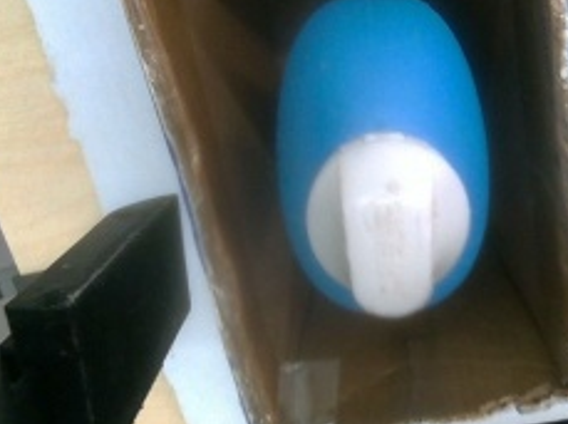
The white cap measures 0.032 m across.
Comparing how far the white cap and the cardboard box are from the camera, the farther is the cardboard box.
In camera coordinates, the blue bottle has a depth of 0.118 m.
